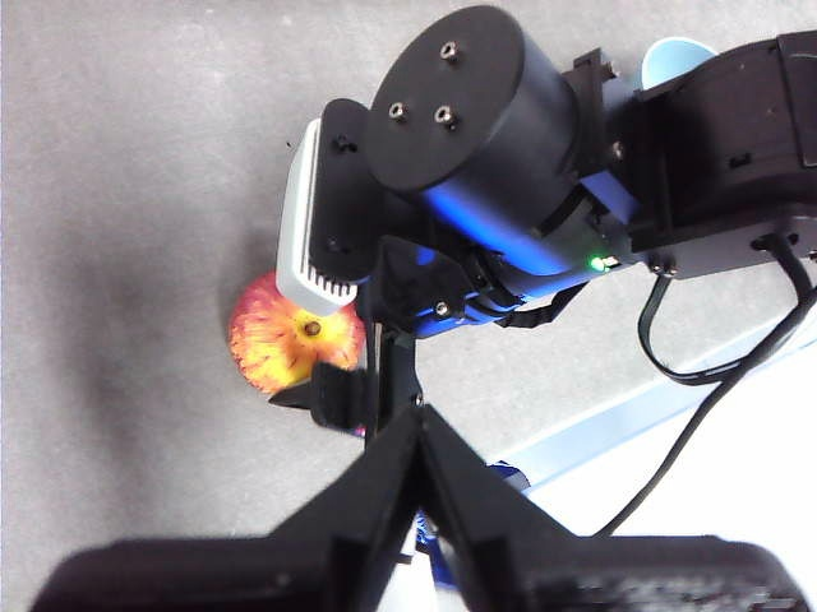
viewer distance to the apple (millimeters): 304
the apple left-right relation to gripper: left
